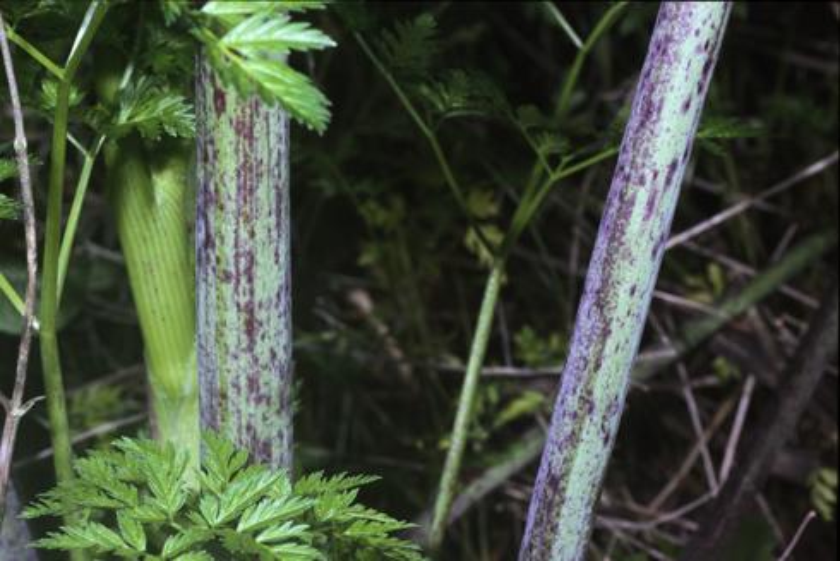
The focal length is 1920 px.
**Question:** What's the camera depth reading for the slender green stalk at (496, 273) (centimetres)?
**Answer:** roughly 63.0 cm

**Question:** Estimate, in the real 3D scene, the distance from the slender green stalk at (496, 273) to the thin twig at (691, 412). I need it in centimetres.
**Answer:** roughly 26.9 cm

